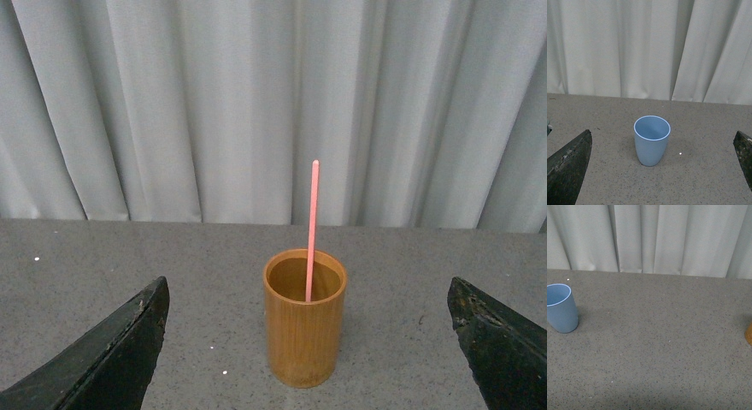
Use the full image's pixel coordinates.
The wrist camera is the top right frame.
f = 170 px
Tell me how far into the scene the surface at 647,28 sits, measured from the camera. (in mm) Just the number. 531
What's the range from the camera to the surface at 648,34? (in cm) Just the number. 54.1
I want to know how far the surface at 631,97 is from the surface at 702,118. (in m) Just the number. 0.274
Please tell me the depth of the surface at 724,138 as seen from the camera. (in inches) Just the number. 19.9
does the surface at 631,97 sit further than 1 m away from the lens No.
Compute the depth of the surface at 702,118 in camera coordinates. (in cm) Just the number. 58.4
